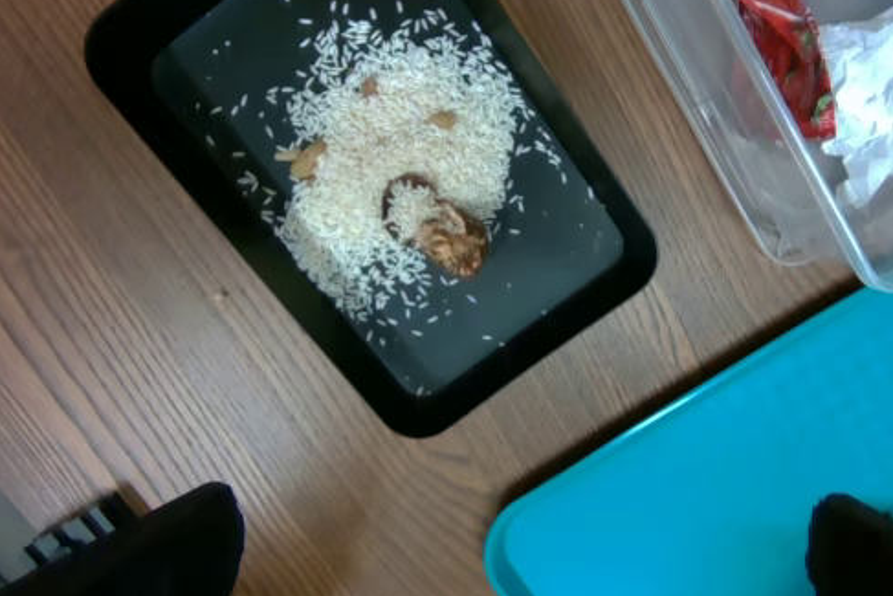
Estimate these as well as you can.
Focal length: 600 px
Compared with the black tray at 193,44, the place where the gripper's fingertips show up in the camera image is lower.
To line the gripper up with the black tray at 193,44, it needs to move 18.3 centimetres left.
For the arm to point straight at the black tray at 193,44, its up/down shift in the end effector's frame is 5.9 centimetres up.
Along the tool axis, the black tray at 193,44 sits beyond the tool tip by 27.9 centimetres.
